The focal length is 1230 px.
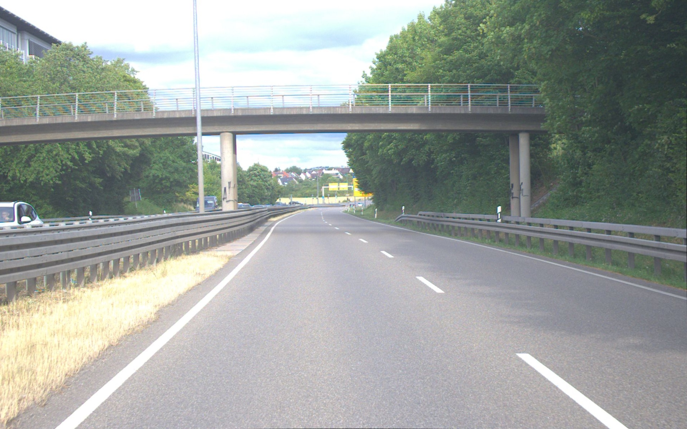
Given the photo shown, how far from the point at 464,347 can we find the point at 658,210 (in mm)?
27148

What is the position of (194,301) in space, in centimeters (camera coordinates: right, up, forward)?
(-216, -135, 1809)

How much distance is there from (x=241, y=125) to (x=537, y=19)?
20.3m

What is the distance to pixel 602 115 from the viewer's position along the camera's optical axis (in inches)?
1796

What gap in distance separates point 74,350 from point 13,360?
0.77 metres

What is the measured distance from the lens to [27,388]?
368 inches

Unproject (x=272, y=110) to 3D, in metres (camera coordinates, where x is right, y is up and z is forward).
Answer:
(-3.16, 4.56, 56.21)

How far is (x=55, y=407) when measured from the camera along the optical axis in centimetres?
894

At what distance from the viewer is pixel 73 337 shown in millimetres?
12525

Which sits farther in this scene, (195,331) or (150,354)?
(195,331)

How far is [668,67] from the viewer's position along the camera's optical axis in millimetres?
35413

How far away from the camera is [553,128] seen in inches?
2248

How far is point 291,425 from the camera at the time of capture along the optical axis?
27.1ft

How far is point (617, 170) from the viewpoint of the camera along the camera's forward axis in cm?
4463

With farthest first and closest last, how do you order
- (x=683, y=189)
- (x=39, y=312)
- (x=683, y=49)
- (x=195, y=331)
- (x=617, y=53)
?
1. (x=617, y=53)
2. (x=683, y=189)
3. (x=683, y=49)
4. (x=39, y=312)
5. (x=195, y=331)

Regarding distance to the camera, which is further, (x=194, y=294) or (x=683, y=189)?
(x=683, y=189)

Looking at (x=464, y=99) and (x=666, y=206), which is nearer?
(x=666, y=206)

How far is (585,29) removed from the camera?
38.2 meters

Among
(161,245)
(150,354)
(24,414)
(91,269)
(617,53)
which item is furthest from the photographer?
(617,53)

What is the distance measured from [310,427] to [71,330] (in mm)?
5491

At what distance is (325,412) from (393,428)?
2.68ft

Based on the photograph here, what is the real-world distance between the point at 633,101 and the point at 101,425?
109 feet

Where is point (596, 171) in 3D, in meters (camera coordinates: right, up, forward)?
(10.05, 1.52, 48.22)
